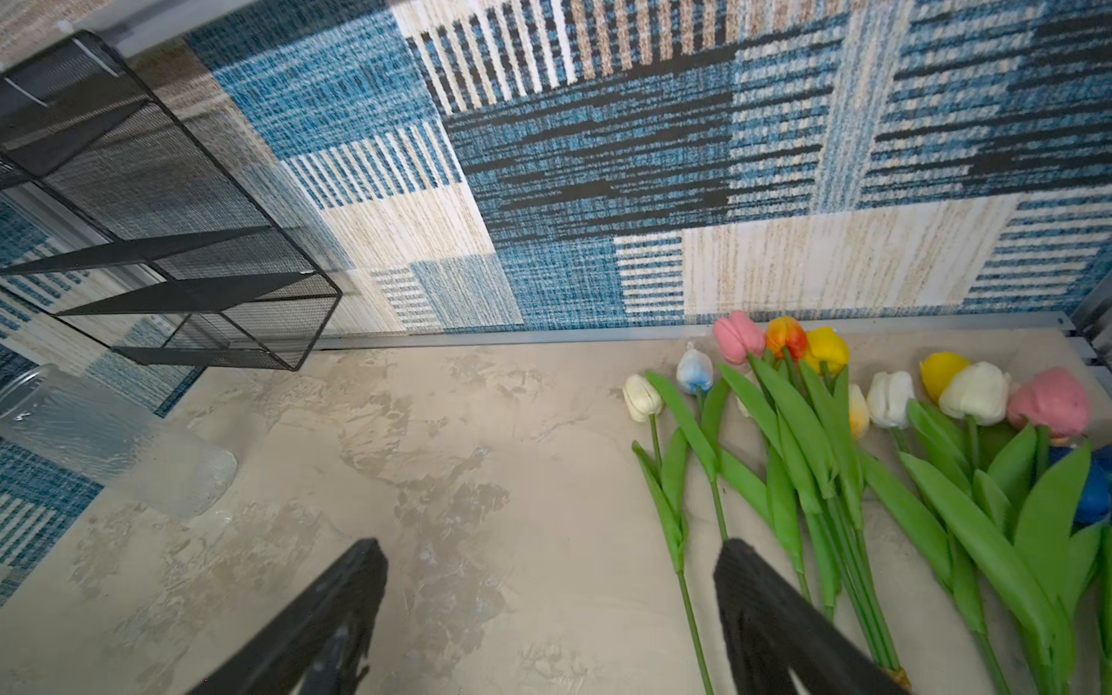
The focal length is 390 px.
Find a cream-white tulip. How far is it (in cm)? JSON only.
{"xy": [975, 394], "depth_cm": 27.5}
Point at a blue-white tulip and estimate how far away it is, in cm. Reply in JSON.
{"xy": [697, 370], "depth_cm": 37.1}
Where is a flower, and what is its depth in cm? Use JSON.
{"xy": [893, 389], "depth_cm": 30.6}
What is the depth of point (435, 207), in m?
0.440
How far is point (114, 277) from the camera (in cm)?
61.3
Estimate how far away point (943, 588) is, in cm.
25.5
